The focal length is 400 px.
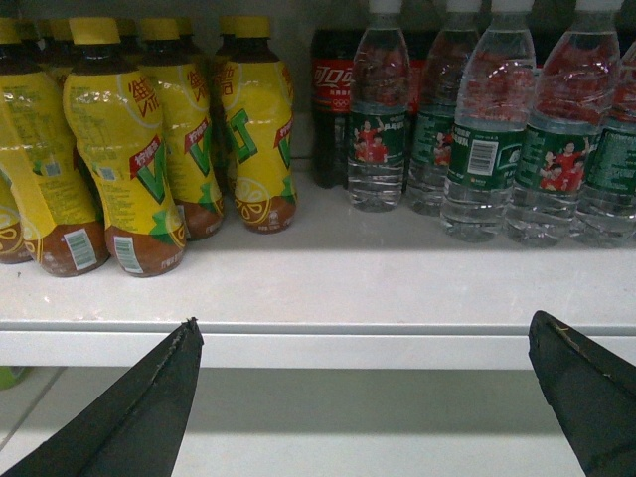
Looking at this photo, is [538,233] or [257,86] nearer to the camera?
[257,86]

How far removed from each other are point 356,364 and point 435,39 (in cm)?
32.7

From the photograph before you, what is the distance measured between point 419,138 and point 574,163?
0.153 m

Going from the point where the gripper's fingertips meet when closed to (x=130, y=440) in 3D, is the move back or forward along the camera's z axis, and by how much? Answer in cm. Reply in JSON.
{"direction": "back", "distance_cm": 3.1}

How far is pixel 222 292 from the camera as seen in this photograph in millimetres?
345

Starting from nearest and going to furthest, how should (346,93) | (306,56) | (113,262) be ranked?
(113,262) → (346,93) → (306,56)

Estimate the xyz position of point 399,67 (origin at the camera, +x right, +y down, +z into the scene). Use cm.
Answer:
(7.4, -18.5, 40.3)

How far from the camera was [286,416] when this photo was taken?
1.718 feet

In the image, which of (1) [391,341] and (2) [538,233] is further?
(2) [538,233]

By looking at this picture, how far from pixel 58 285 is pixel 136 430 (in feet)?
1.138

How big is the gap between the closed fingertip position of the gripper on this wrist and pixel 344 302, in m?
0.236

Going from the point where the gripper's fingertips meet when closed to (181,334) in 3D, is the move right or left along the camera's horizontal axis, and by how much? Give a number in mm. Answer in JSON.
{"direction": "left", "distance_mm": 41}

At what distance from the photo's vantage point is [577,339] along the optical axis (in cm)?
8.6

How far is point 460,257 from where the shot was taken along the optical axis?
1.289 feet

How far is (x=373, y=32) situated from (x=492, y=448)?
494 millimetres

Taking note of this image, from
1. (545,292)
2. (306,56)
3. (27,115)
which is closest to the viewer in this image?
(27,115)

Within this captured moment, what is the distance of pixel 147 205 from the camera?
328 mm

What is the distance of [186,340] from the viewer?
3.54 inches

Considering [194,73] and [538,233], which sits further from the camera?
[538,233]

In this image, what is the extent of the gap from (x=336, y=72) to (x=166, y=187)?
0.775 ft

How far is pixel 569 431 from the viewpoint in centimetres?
8.7

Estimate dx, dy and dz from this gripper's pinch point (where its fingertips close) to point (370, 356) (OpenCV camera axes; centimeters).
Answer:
(2.5, 6.1, 21.1)

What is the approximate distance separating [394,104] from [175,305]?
290mm

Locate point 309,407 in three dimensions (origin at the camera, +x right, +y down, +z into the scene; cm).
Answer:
(-2.4, 21.4, 53.5)

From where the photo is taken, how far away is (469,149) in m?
0.370

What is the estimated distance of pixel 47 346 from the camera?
31.0 centimetres

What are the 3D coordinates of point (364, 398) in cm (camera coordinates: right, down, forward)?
(5.1, 20.6, 54.6)
